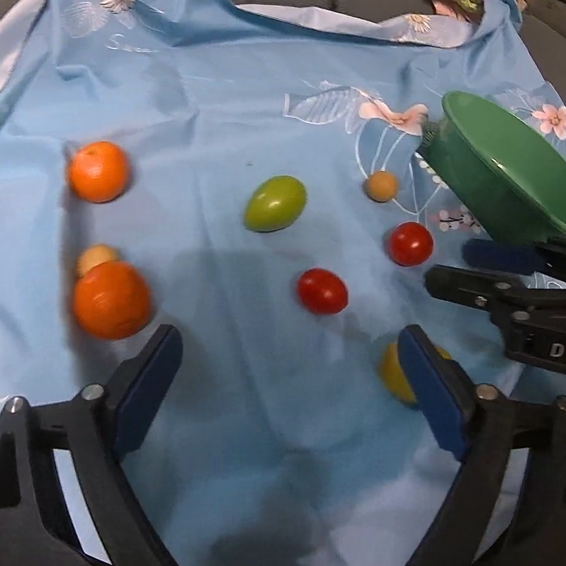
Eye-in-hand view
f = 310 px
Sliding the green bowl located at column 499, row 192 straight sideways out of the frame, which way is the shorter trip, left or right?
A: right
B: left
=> A
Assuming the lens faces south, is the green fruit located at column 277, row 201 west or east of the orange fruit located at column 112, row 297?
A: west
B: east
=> A
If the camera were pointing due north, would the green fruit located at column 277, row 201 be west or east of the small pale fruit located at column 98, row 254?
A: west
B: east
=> B
